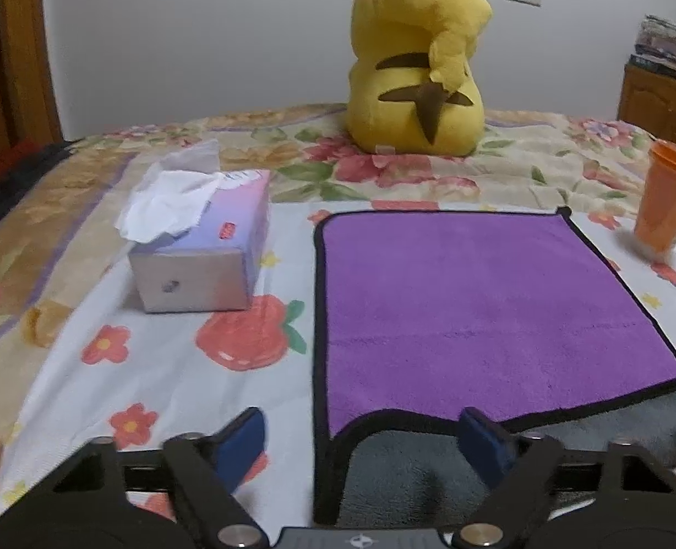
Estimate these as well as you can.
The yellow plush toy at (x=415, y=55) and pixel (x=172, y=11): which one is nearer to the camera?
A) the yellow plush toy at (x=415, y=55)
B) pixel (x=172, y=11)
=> A) the yellow plush toy at (x=415, y=55)
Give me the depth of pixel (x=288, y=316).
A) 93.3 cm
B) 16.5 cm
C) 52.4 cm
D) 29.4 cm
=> D) 29.4 cm
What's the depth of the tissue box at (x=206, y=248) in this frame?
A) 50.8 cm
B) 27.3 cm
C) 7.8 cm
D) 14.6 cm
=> B) 27.3 cm
